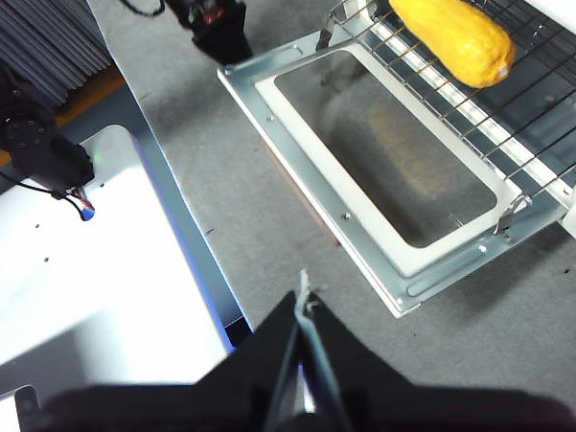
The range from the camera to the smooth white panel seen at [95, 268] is 48 cm.
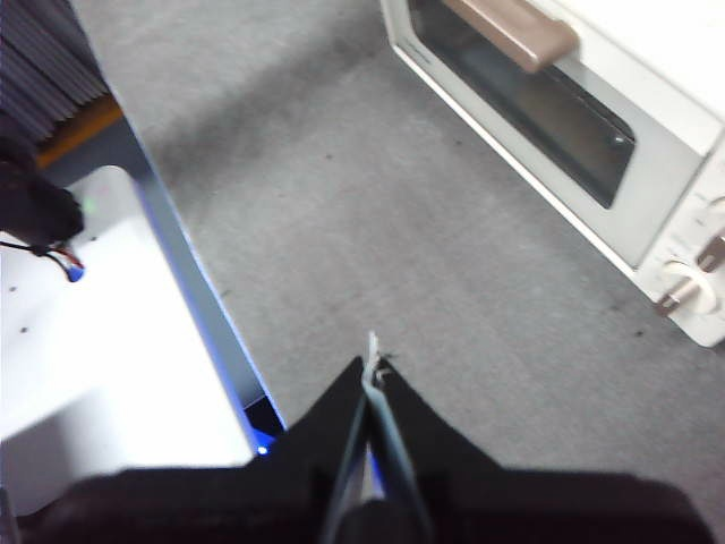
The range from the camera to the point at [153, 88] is 56 cm.
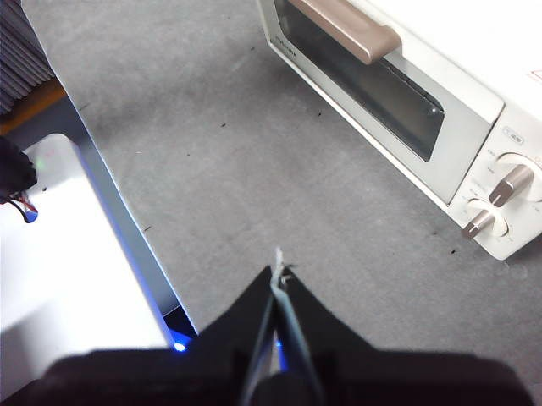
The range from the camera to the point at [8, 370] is 41 cm.
